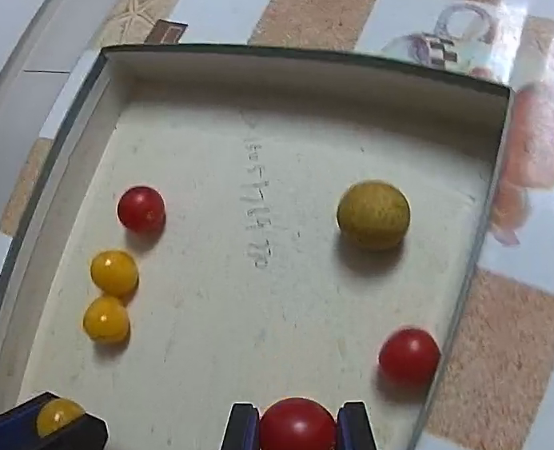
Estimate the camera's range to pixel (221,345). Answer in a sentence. The distance between the lens and pixel (221,345) is 0.201 m.
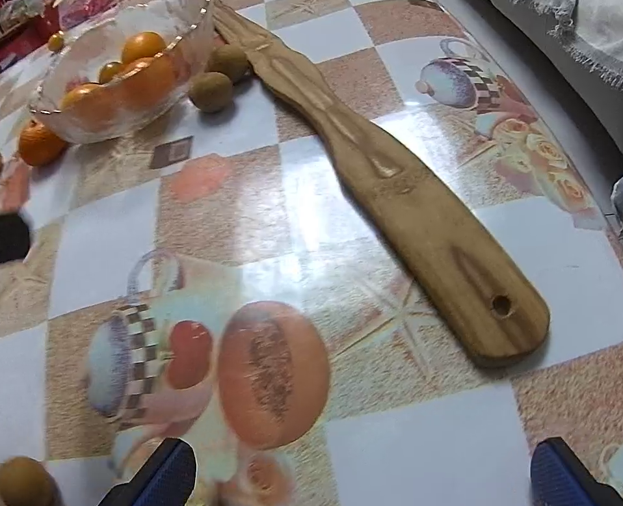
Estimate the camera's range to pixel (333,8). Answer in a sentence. The distance between the lens and pixel (333,8) is 0.260 m.
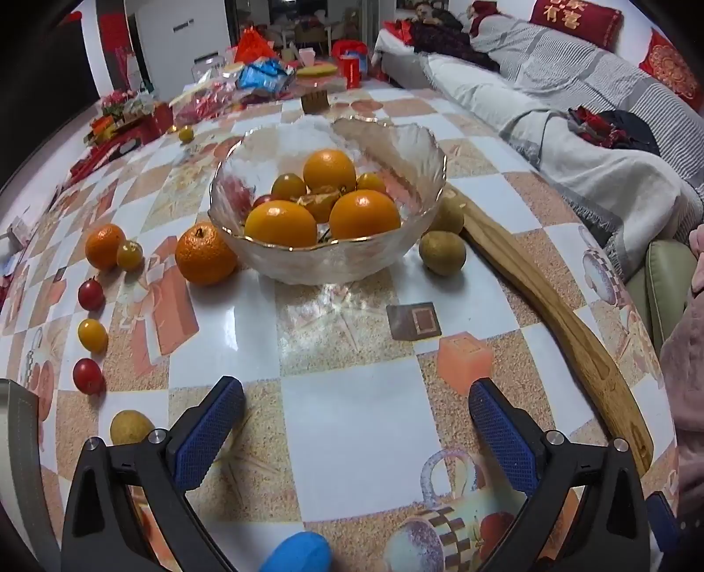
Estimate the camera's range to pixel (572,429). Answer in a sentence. The distance between the lens and pixel (572,429) is 0.094 m.
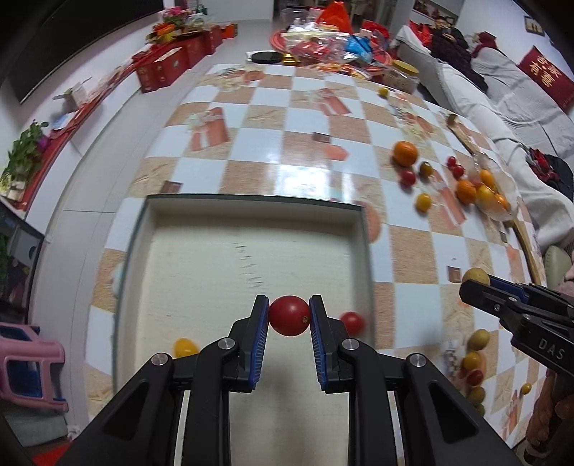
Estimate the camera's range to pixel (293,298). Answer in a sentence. The distance between the lens and pixel (293,298) is 0.115 m.
